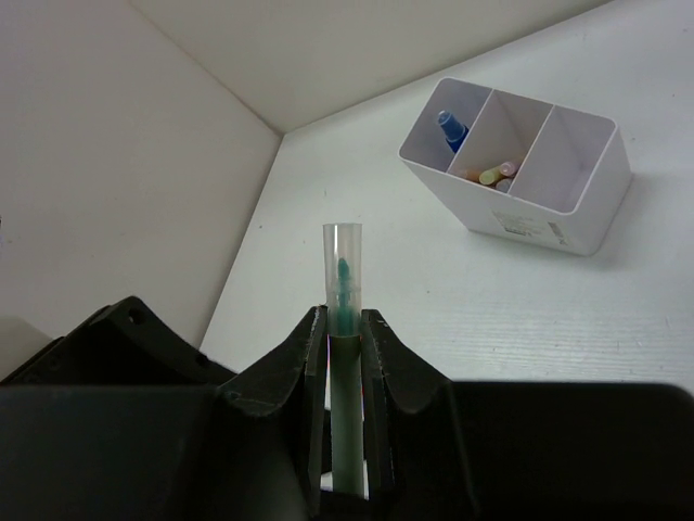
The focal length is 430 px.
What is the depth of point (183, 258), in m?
0.722
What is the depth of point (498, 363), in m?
0.380
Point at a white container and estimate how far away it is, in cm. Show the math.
Location: (581, 173)
Opposite edges: (406, 140), (622, 195)
Size in the image = √((622 − 406)² + (195 − 140)²) = 223 px
Actual size ≈ 19.4 cm
Depth = focal length × actual size ÷ size in the image = 430 × 19.4 ÷ 223 = 37.4 cm
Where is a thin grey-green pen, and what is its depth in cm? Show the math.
Location: (341, 239)
Opposite edges: (342, 224), (345, 492)
Size in the image = √((345 − 342)² + (492 − 224)²) = 268 px
Actual size ≈ 9.0 cm
Depth = focal length × actual size ÷ size in the image = 430 × 9.0 ÷ 268 = 14.4 cm
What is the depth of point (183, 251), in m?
0.723
